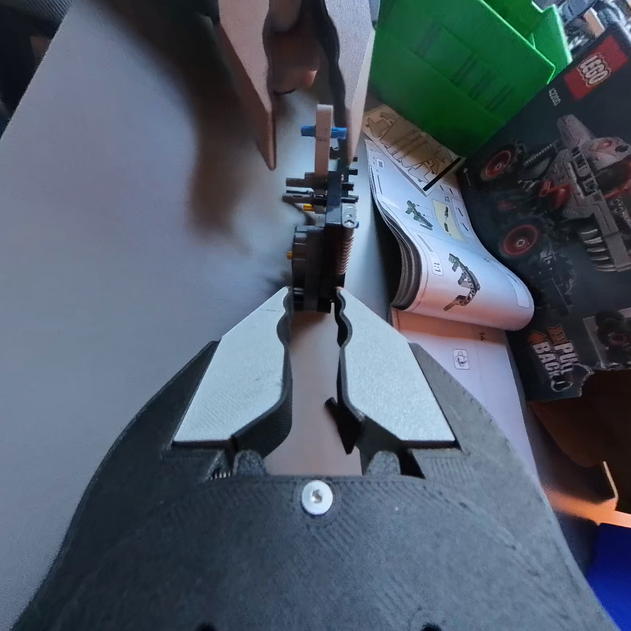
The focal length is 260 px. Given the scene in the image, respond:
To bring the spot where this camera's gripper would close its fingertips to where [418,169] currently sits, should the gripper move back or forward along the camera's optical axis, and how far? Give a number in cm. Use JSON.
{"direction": "forward", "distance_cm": 13.4}

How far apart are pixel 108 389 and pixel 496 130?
1.375ft

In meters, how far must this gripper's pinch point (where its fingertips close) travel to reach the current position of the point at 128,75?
0.208

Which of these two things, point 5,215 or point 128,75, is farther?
point 128,75

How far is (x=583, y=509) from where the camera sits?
8.68 inches

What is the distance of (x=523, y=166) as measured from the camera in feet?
0.800

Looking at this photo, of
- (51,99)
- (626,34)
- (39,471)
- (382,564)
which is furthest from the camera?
(626,34)

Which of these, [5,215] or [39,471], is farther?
[5,215]

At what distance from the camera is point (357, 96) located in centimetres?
14.2

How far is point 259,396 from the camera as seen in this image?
7.4 cm

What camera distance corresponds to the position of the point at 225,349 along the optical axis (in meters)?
0.091

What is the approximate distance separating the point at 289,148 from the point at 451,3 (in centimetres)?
18.0

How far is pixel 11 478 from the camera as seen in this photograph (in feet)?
0.350

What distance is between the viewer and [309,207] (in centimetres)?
20.2

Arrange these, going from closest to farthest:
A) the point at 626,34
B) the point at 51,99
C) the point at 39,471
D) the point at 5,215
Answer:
the point at 39,471, the point at 5,215, the point at 51,99, the point at 626,34

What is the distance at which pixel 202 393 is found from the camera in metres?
0.075

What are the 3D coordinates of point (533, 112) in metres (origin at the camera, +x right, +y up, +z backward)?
(0.196, 0.182, -0.237)

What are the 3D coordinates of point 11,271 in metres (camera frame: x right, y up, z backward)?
(-0.147, 0.021, -0.128)

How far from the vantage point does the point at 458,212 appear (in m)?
0.289

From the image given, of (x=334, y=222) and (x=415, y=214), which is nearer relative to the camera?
(x=334, y=222)

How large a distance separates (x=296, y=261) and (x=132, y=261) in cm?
9.4

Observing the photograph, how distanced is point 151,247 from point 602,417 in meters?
0.393

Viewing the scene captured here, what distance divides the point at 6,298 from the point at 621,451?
0.444 metres

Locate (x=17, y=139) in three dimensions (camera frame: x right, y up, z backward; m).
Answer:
(-0.166, 0.098, -0.147)

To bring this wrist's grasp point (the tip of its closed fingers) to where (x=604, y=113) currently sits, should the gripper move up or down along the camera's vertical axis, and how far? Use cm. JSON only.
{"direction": "up", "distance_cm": 13.4}

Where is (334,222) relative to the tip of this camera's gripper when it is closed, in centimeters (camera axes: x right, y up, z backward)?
(1.0, 3.1, 2.4)

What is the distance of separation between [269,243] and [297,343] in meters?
0.075
